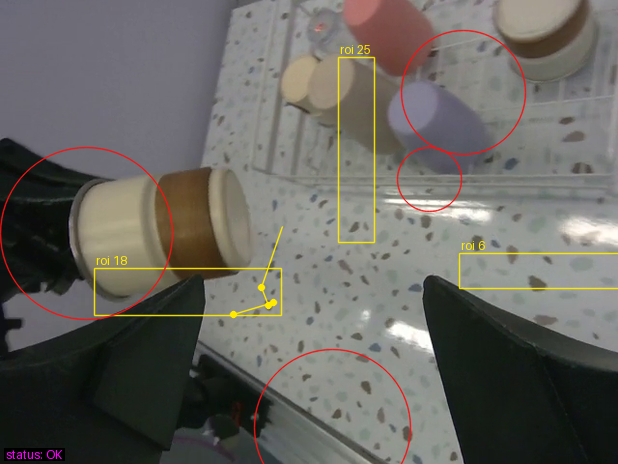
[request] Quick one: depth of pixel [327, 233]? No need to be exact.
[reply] 0.60 meters
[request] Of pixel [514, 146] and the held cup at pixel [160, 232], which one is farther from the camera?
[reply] Pixel [514, 146]
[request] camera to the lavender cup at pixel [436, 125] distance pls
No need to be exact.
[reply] 0.35 meters
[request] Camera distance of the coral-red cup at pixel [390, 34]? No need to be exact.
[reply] 0.42 meters
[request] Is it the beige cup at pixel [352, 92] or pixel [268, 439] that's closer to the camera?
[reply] The beige cup at pixel [352, 92]
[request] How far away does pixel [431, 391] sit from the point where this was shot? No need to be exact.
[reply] 0.47 meters
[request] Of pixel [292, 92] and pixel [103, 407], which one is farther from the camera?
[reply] Pixel [292, 92]
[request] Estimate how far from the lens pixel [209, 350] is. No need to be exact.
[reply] 0.76 meters
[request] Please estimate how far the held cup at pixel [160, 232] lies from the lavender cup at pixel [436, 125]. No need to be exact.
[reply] 0.26 meters
